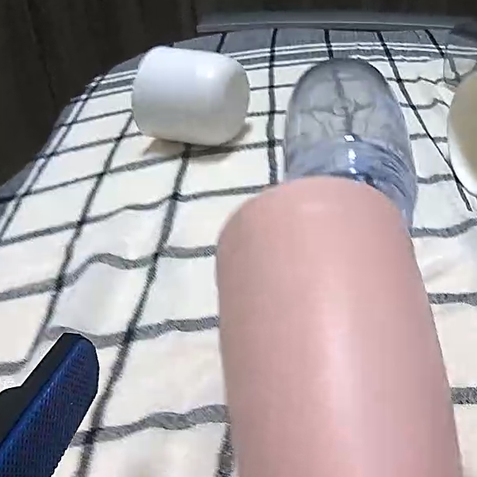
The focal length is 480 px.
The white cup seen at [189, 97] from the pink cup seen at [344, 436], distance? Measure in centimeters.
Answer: Around 24.2 cm
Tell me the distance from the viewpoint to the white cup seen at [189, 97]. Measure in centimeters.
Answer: Around 29.4 cm
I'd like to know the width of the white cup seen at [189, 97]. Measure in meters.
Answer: Around 0.078 m
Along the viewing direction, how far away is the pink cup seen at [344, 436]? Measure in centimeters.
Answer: Around 9.7 cm
